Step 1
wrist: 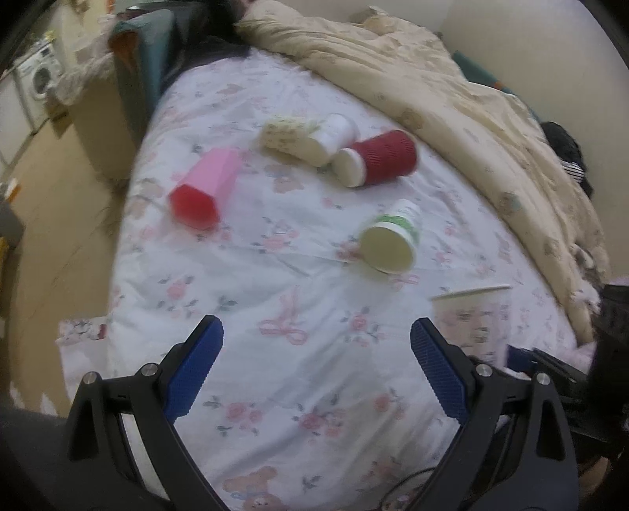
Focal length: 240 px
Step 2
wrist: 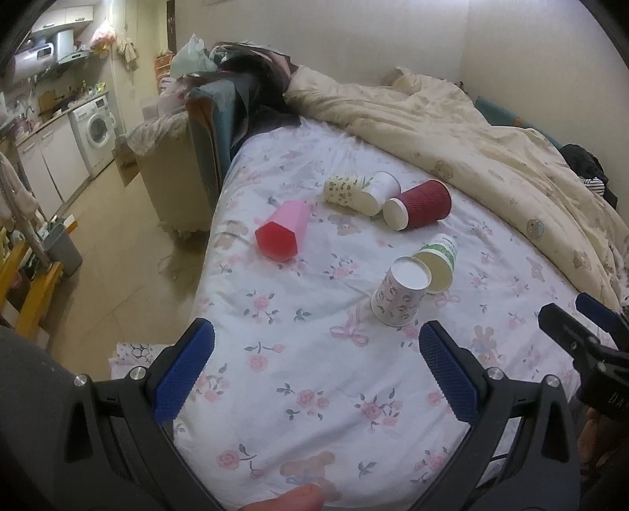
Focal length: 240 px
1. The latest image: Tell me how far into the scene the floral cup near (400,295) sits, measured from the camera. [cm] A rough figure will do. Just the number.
26
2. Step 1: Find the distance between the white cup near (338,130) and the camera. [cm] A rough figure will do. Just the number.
33
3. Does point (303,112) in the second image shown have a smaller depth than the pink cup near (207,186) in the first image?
Nope
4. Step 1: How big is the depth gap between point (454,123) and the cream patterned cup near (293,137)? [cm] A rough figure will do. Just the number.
11
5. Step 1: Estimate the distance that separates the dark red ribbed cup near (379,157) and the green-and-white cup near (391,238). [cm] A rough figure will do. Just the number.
14
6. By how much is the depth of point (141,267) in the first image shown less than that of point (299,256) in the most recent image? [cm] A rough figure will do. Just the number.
16
